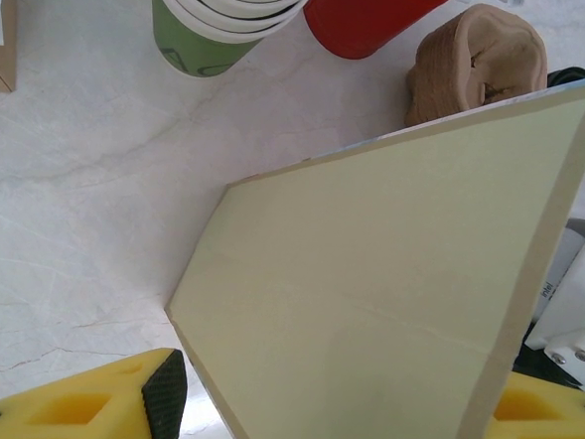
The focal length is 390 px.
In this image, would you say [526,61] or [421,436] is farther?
[526,61]

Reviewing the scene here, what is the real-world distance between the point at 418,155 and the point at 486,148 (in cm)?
2.0

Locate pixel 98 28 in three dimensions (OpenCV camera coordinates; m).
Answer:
(-0.139, -0.137, 0.275)

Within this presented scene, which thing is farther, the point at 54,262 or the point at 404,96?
the point at 404,96

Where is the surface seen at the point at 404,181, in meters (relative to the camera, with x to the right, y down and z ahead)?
(0.028, -0.009, 0.097)

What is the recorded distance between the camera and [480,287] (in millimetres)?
66

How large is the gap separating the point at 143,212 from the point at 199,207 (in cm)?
4.1

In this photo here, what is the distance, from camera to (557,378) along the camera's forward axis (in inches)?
4.93

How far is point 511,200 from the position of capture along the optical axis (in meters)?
0.068

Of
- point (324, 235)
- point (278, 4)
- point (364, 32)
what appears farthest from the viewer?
point (364, 32)

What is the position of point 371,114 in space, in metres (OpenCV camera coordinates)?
(0.075, -0.099, 0.371)

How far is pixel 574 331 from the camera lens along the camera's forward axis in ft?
0.377

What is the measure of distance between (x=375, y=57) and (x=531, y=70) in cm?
13.5

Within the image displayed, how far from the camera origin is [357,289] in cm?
9.3

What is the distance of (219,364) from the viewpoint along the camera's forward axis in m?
0.138

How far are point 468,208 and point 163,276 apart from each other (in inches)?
10.14

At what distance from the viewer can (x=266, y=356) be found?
0.371 ft

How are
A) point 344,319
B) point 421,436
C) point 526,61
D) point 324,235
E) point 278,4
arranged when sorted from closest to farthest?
point 421,436
point 344,319
point 324,235
point 278,4
point 526,61

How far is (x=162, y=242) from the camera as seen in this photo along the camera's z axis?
29.2cm

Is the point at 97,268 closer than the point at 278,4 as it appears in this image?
No

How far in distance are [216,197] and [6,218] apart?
0.141 m

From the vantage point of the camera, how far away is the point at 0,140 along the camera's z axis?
9.87 inches

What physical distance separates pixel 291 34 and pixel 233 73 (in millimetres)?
67
